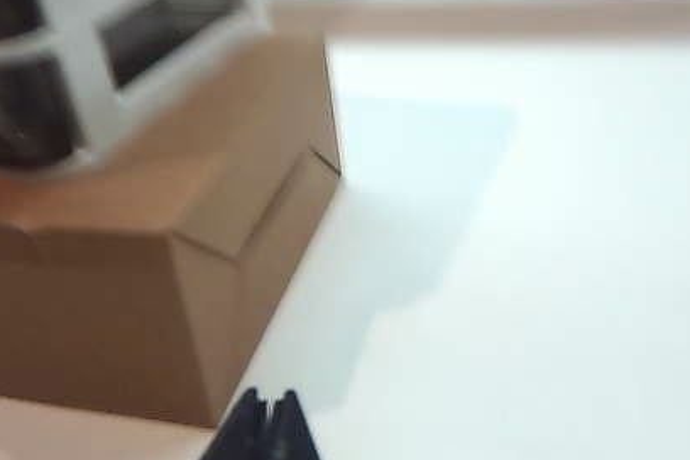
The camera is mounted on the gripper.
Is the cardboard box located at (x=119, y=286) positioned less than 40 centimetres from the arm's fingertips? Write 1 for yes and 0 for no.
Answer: 1
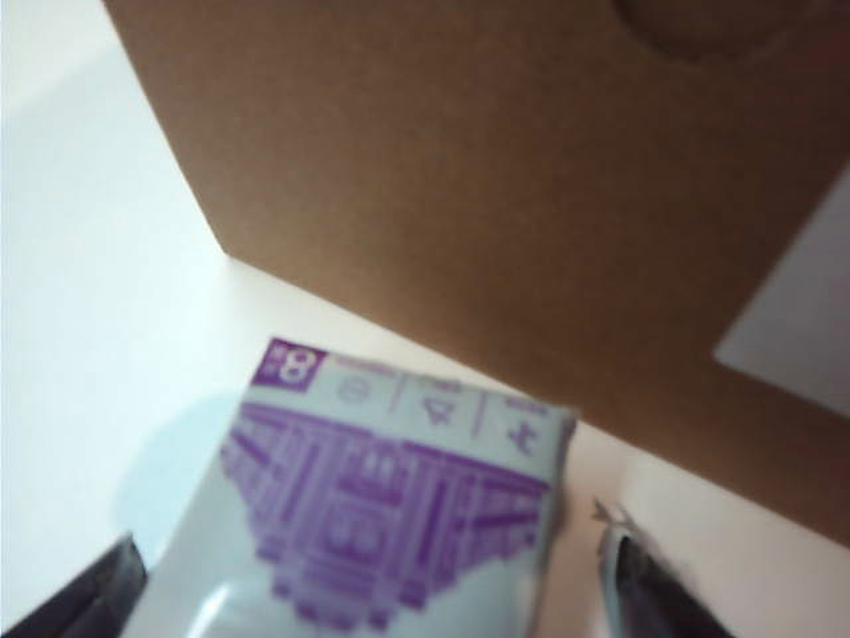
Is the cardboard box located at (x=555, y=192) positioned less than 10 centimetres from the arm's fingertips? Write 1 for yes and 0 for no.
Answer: 1
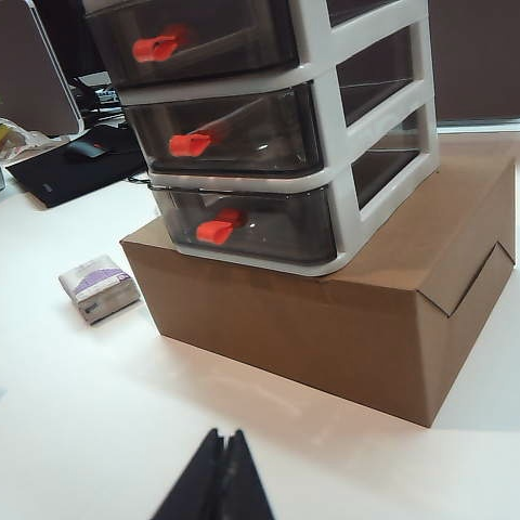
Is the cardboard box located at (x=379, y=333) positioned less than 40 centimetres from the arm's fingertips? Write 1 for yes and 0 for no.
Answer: 1
